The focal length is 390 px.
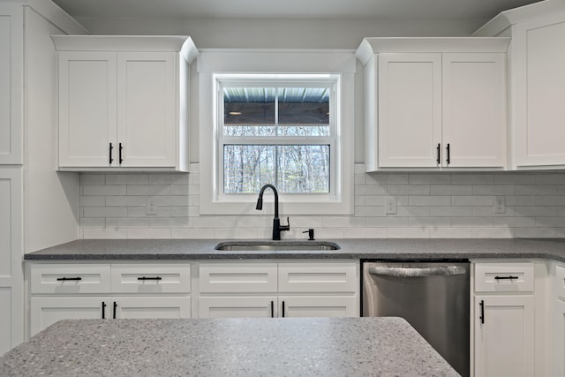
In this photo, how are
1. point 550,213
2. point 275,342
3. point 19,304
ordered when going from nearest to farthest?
1. point 275,342
2. point 19,304
3. point 550,213

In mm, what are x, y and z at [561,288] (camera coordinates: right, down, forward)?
(1592, 568, 2197)

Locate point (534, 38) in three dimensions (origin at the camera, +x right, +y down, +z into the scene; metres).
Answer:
(1.62, -0.96, 2.48)

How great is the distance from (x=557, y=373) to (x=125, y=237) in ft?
9.64

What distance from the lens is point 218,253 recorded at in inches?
91.1

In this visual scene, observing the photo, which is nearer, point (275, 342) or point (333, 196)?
point (275, 342)

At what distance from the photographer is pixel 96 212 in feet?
9.53

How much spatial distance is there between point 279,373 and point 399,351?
30cm

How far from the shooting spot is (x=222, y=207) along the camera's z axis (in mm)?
2930

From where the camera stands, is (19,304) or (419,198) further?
(419,198)

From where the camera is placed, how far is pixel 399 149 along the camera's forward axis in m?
2.63

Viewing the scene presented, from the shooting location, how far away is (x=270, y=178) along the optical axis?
3.06 meters

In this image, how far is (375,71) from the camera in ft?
8.64

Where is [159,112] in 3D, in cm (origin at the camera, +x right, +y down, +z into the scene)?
(-83, -51, 259)

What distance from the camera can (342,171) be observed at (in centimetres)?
295

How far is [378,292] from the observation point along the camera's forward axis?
2.29 metres

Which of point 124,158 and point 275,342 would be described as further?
point 124,158

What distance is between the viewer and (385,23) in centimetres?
297

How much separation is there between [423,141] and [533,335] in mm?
1344

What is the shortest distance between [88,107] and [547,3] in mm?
3010

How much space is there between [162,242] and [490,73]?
254cm

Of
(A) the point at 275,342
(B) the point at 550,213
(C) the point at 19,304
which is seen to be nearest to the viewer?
(A) the point at 275,342

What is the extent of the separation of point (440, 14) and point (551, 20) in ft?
2.40
